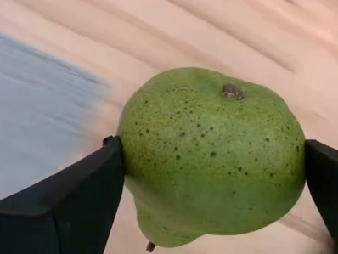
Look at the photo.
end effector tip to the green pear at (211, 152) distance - 2.3 cm.
